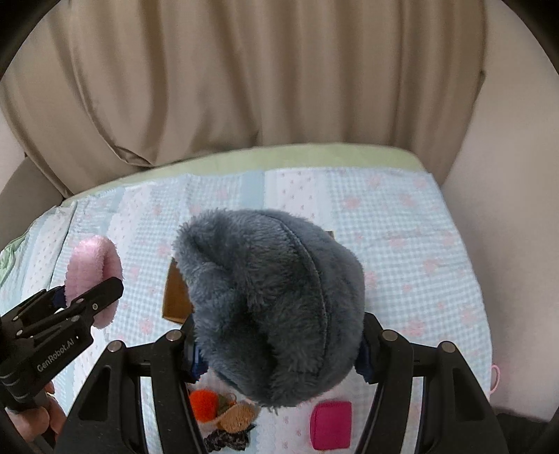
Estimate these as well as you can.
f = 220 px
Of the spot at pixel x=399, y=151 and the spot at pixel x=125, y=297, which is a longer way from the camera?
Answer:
The spot at pixel x=399, y=151.
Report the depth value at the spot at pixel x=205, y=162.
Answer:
67.1 centimeters.
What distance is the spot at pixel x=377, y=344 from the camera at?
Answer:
7.2 centimeters.
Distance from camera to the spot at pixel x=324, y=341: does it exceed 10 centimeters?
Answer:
No.
